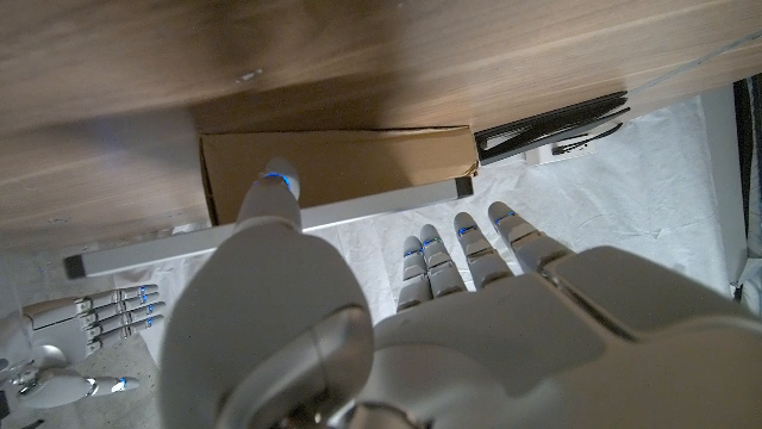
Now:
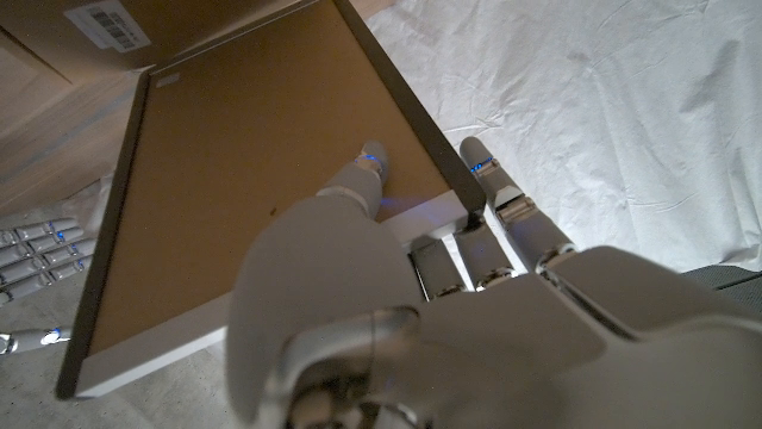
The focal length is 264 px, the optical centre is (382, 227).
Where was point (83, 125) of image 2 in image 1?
[185, 213]
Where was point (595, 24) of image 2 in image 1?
[577, 223]
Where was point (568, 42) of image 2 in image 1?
[556, 230]
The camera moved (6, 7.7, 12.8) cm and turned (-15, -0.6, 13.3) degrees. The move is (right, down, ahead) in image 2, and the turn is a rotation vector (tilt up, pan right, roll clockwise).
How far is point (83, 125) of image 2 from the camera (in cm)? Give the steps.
Match in image 1: (185, 213)
Lens distortion: small, but non-square pixels can throw off triangulation
Depth by eye ≈ 43.5 cm
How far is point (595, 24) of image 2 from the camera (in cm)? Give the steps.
Match in image 1: (577, 223)
Lens distortion: small, but non-square pixels can throw off triangulation
Depth by eye ≈ 57.1 cm
